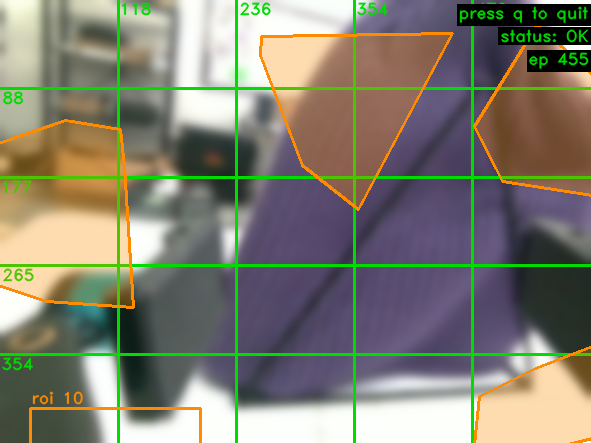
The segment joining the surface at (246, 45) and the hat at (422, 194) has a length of 1.623 metres.
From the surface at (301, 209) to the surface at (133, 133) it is 3.164 metres.
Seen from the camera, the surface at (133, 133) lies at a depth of 3.056 metres.
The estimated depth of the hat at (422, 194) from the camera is 0.213 metres.
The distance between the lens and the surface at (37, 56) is 2.800 metres.
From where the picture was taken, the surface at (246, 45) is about 1.651 metres away.
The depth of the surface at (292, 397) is 0.213 metres.
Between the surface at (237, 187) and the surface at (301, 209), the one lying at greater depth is the surface at (237, 187).
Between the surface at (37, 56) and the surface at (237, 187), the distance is 1.560 metres.
